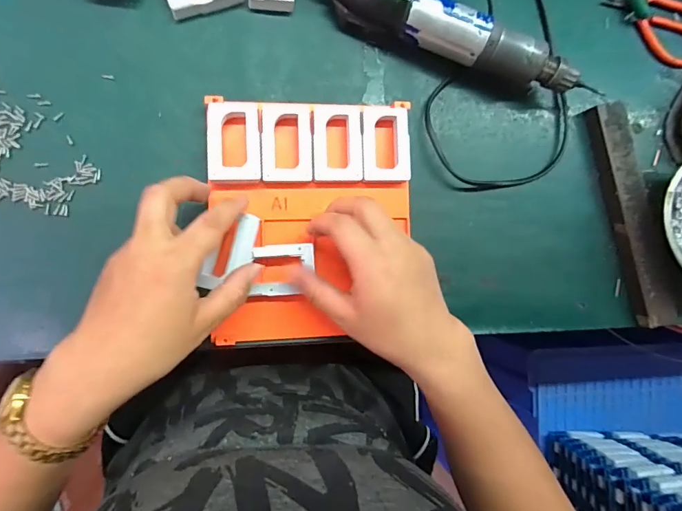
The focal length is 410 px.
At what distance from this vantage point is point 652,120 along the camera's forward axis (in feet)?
1.312

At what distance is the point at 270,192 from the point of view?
0.321 meters

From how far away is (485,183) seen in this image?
36.0 cm

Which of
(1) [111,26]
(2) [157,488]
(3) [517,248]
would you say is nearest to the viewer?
(2) [157,488]

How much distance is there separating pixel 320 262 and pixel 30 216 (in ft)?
0.730

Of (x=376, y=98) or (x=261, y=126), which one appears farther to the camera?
(x=376, y=98)

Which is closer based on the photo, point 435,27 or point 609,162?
point 435,27

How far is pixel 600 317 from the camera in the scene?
0.390 m

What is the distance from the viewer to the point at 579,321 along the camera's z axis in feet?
1.256

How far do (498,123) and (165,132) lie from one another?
11.29 inches

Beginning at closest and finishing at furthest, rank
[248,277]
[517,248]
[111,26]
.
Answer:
[248,277]
[111,26]
[517,248]

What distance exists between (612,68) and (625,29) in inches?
1.72

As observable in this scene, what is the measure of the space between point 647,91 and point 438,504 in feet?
1.373

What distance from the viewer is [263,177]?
309 millimetres

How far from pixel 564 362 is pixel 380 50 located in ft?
2.108

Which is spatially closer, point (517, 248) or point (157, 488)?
point (157, 488)

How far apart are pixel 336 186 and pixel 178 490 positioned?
228 mm

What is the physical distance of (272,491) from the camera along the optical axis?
0.671 ft

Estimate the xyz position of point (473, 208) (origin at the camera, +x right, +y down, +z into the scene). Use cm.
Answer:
(11.8, -4.3, 36.5)

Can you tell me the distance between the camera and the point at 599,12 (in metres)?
0.388

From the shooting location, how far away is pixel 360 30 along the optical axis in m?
0.335

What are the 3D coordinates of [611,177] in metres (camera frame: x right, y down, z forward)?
(0.245, -0.072, 0.377)

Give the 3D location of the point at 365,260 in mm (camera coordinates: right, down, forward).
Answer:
(16, 2, 263)
